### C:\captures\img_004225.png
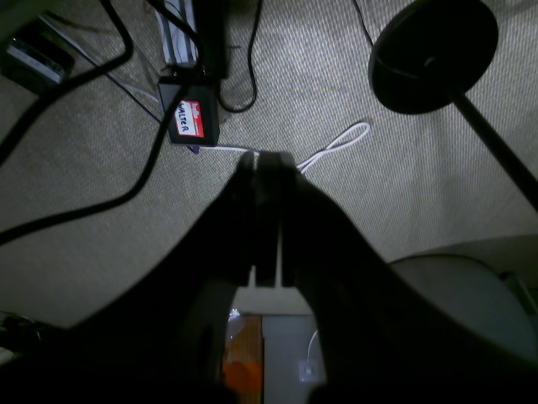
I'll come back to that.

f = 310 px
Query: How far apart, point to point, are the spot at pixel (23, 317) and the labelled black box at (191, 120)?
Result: 1633 mm
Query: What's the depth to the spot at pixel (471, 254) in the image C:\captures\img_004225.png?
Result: 1104 mm
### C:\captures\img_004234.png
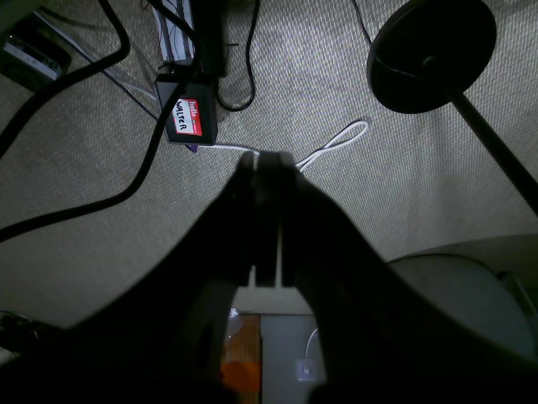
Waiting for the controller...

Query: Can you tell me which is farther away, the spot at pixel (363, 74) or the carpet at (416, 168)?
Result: the carpet at (416, 168)
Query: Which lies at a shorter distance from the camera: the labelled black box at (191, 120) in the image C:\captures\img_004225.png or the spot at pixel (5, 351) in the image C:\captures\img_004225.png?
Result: the labelled black box at (191, 120) in the image C:\captures\img_004225.png
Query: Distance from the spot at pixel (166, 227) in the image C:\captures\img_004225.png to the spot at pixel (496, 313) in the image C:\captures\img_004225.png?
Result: 1087 mm
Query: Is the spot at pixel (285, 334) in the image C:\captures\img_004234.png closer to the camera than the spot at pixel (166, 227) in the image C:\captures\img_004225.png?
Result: nope
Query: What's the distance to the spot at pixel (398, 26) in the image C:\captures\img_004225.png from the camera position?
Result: 517 mm
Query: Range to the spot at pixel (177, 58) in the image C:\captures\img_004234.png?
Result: 532 mm
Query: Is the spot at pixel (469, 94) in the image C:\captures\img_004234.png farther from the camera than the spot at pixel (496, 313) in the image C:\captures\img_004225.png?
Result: nope
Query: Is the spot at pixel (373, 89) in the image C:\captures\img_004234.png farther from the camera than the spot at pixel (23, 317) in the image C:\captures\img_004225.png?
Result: nope
